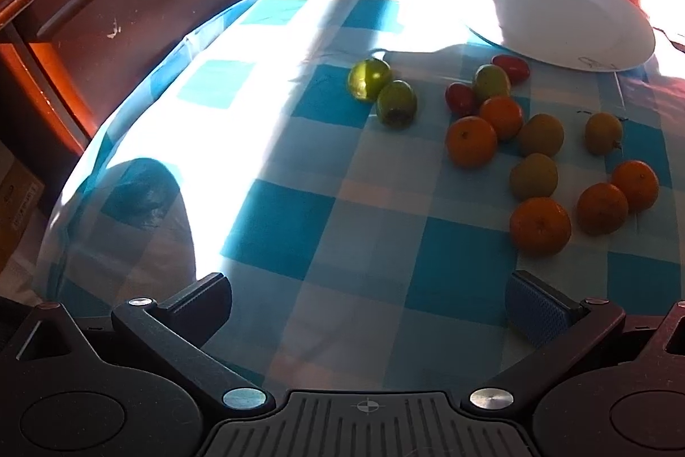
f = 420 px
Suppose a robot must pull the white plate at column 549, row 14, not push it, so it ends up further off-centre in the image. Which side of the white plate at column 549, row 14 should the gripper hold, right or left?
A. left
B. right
B
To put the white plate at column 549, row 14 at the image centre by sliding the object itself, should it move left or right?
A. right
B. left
B
